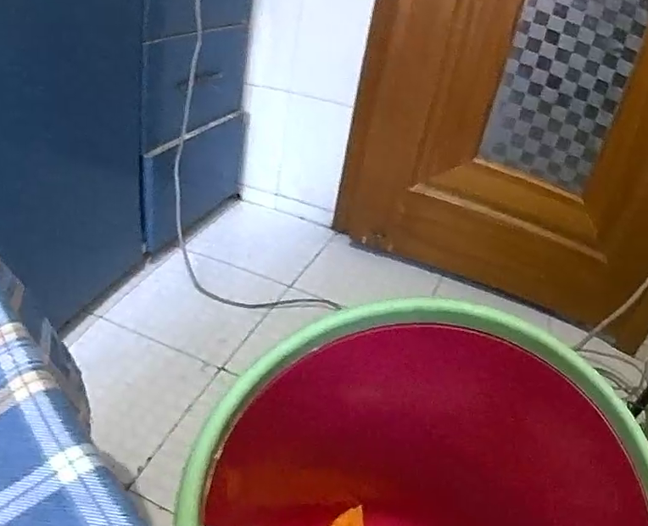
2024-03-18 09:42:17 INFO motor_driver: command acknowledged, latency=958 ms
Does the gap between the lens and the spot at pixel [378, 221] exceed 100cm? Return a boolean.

true

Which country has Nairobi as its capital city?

Nairobi is the capital city of Kenya.

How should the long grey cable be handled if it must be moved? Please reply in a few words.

Lift gently; avoid tugging or kinking.

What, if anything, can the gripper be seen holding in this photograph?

The gripper cannot be seen holding anything.

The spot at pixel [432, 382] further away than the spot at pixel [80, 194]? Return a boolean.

false

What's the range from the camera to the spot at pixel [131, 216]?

103.4cm.

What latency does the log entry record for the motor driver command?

The log entry records a latency of 958 ms.

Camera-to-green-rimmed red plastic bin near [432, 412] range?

It's roughly 31.3cm from the lens.

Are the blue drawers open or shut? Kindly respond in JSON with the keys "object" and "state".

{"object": "blue drawers", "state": "shut"}

